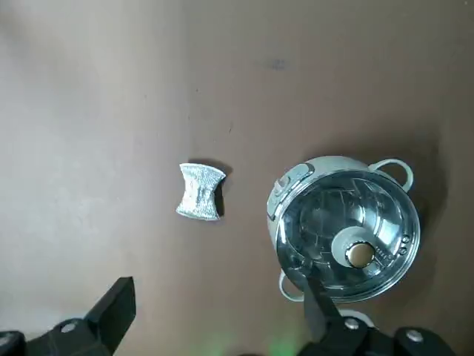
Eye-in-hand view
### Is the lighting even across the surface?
No, the left side is brighter and the right side is darker.

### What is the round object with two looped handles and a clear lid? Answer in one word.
Pot

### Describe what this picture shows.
A pale pot with a clear lid and a small silvery object pinched in at the middle sit on a brownish surface, with black gripper parts at the bottom edge.

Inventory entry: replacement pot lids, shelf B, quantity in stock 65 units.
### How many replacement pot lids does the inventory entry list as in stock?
The entry lists 65 units in stock.

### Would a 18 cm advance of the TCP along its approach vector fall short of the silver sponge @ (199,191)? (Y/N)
Y

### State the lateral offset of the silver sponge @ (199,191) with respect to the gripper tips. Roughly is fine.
left by 7 cm

